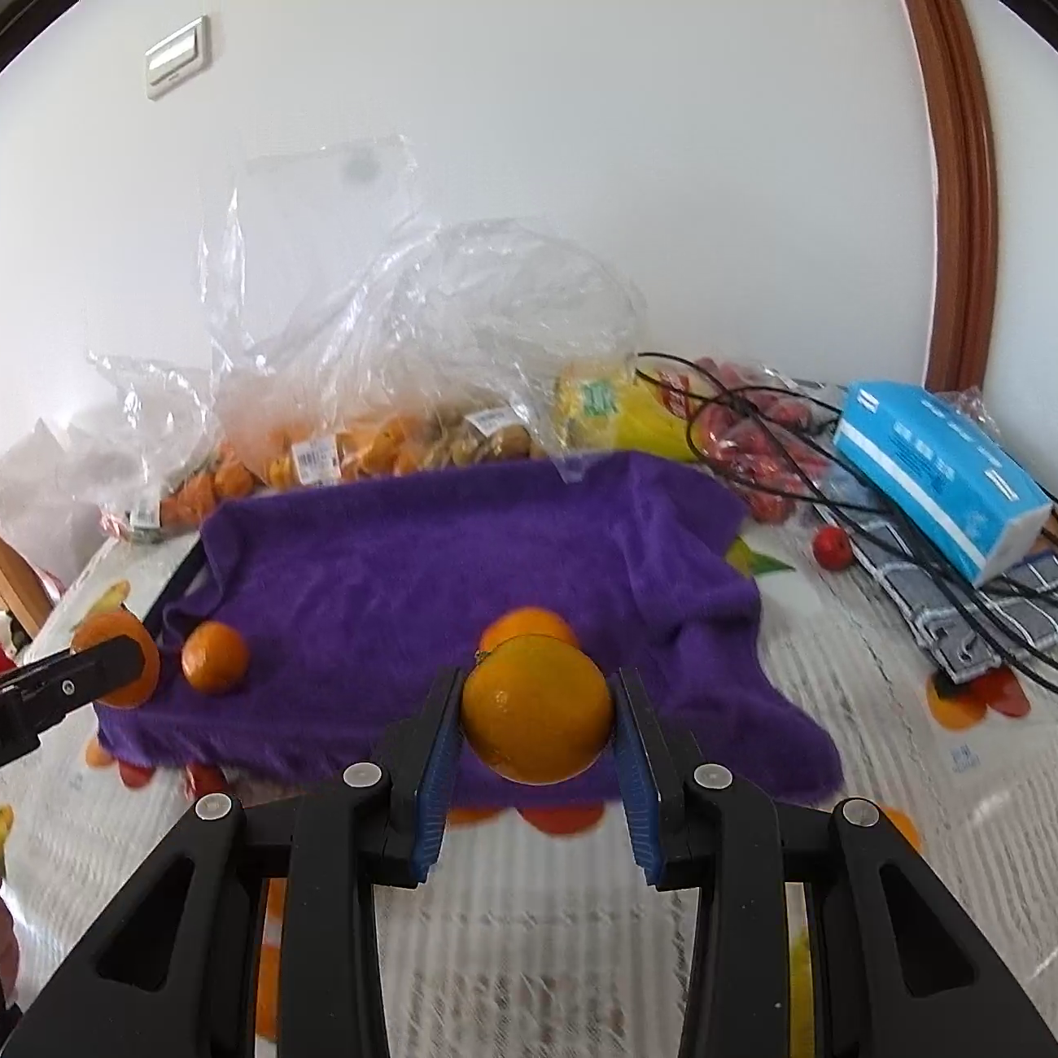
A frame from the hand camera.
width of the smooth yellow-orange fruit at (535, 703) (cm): 3.3
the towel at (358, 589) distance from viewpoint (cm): 30.0
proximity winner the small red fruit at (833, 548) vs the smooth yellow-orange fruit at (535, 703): smooth yellow-orange fruit
